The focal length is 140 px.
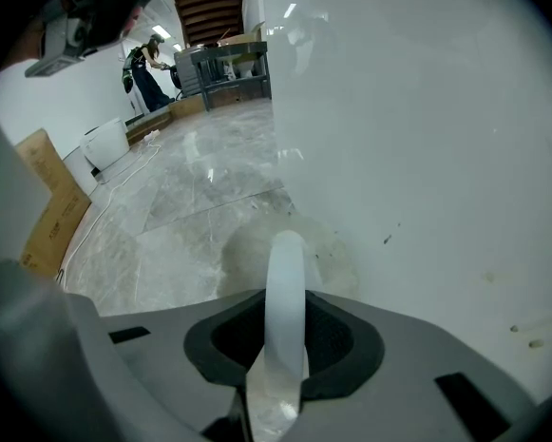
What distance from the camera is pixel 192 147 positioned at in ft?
2.45

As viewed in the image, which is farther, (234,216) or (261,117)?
(261,117)

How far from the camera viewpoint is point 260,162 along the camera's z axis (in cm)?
51.9

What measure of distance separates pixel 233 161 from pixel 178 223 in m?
0.33

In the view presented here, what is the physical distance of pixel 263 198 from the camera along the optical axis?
0.39 m

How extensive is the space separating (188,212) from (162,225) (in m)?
0.09

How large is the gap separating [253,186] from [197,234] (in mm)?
209

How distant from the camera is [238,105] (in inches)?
65.67

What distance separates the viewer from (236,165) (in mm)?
525

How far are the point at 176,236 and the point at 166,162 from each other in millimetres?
610

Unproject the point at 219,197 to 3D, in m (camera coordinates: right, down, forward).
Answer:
(-0.169, -0.071, 0.418)

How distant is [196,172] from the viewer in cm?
53.7

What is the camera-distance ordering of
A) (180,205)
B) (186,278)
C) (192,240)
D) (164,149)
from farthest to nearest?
(164,149)
(180,205)
(192,240)
(186,278)

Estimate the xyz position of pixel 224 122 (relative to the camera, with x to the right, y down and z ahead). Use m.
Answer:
(-0.446, -0.834, 1.057)

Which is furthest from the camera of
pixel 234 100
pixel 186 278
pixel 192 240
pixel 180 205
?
pixel 234 100

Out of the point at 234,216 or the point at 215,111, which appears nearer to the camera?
the point at 234,216

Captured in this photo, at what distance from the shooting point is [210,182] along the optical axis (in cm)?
47.4

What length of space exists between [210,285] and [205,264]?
4.9 centimetres

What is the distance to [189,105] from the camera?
6.251 ft

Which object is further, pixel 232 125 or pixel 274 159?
pixel 232 125

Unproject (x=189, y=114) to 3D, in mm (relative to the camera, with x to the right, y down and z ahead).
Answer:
(-1546, -1851, 2001)

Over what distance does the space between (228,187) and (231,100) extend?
257.3 centimetres

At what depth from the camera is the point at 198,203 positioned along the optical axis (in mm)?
414
